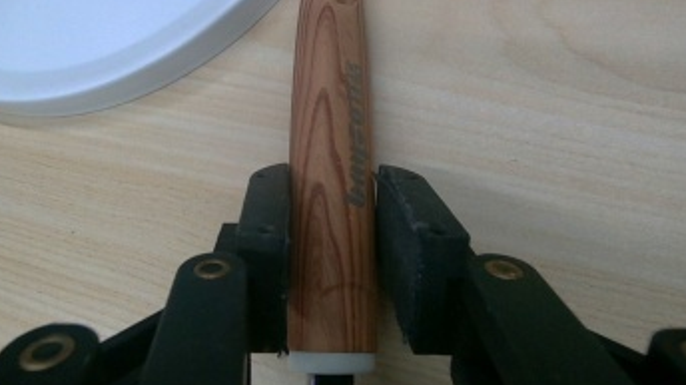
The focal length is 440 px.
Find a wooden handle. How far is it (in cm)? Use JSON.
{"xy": [334, 266], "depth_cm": 8.4}
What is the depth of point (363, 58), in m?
0.10
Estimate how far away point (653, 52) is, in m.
0.11
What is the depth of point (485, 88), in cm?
12.0
